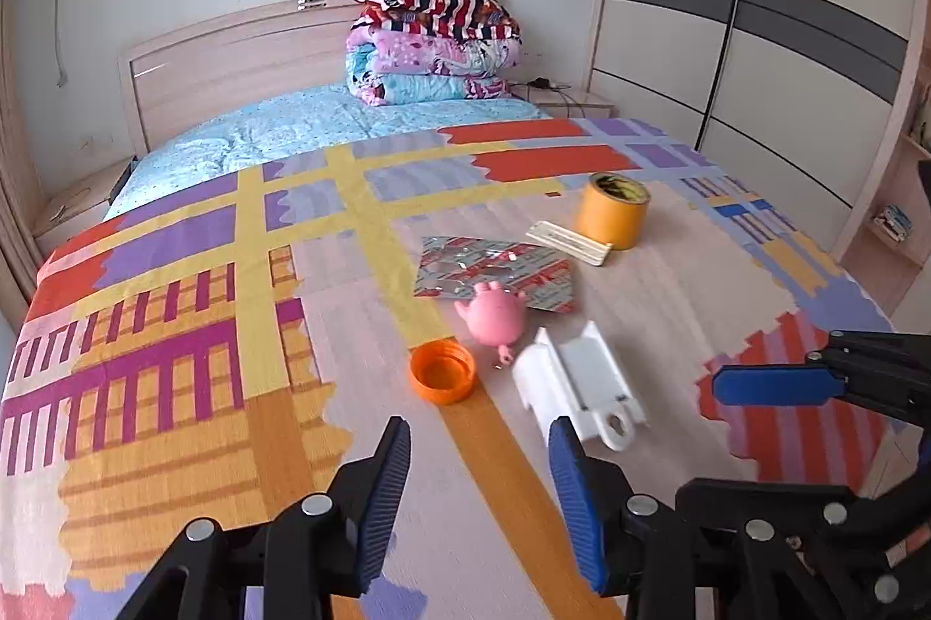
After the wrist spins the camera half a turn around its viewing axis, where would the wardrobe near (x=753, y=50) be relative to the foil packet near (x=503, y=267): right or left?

Left

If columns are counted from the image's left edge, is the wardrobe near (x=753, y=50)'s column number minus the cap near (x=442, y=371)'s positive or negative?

Positive

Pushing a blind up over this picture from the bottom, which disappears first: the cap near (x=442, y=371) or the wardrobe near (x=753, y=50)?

The cap

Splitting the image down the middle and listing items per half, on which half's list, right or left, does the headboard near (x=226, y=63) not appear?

Right

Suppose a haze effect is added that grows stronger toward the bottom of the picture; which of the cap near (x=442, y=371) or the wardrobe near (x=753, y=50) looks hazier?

The cap

